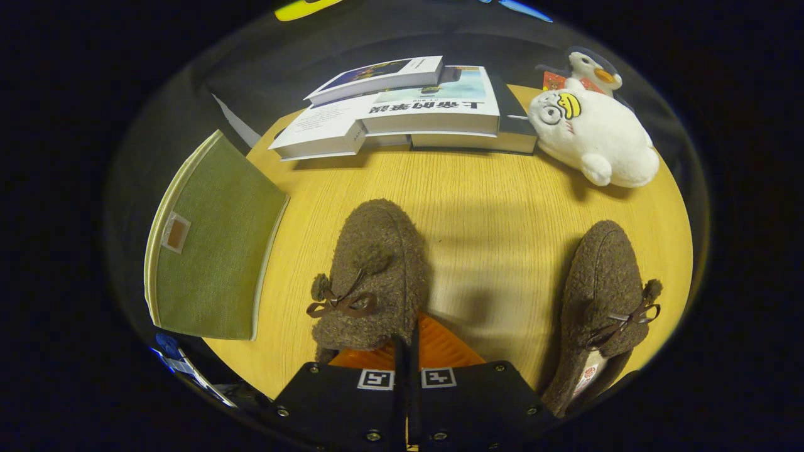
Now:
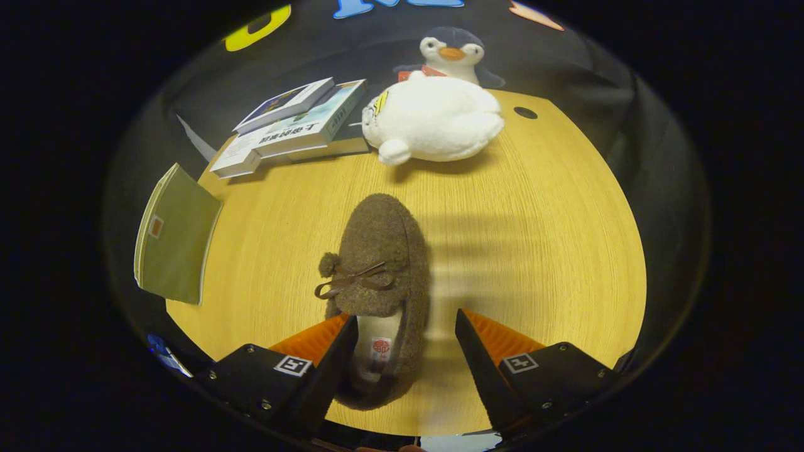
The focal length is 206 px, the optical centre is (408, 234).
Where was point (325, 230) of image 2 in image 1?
[511, 256]
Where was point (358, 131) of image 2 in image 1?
[525, 127]
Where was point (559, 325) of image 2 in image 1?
out of view
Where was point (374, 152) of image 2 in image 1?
[539, 157]
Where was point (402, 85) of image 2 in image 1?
[583, 93]
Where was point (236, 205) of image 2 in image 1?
[317, 201]
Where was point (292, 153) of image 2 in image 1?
[426, 135]
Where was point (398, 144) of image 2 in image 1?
[605, 162]
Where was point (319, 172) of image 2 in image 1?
[473, 169]
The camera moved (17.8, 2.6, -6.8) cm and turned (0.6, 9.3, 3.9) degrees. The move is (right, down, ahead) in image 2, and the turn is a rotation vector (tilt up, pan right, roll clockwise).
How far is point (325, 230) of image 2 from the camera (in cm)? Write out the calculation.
Match in image 1: (511, 256)
Lens distortion: too large to triangulate
Estimated depth ≈ 25.6 cm
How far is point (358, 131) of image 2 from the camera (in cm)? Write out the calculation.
Match in image 1: (525, 127)
Lens distortion: too large to triangulate
Estimated depth ≈ 27.2 cm
